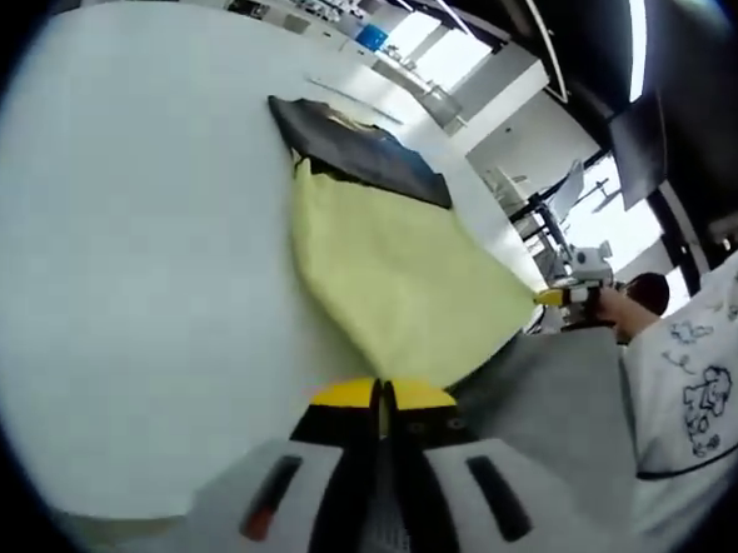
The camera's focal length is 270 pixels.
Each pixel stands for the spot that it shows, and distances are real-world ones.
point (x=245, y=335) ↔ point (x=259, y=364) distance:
19 millimetres.
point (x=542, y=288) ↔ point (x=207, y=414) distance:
830 millimetres.
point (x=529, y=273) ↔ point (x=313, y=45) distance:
1050 millimetres.
